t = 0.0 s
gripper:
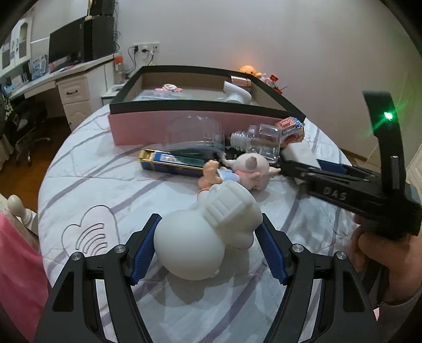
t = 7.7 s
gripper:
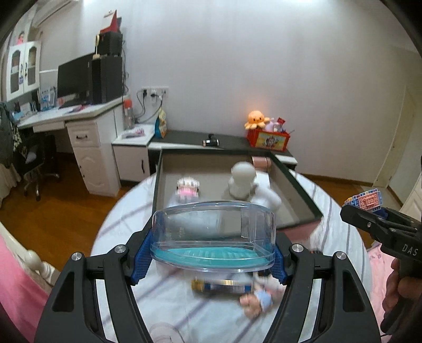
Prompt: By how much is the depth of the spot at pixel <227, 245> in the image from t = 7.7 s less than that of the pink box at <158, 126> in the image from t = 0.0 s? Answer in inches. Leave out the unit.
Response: 4.2

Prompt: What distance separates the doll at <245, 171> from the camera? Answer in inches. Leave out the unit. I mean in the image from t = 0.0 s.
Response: 5.9

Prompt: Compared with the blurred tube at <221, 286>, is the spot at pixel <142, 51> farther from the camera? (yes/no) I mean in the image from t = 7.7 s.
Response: Yes

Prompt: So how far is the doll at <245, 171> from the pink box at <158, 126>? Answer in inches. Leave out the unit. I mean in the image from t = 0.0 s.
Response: 4.5

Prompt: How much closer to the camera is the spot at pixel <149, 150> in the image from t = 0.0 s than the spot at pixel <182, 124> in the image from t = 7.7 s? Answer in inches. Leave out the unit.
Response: 47.8

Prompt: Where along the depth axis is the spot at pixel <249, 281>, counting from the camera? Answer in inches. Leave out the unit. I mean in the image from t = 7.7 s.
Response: 7.3

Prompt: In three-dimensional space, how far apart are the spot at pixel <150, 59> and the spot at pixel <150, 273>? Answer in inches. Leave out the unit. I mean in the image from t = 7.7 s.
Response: 56.1

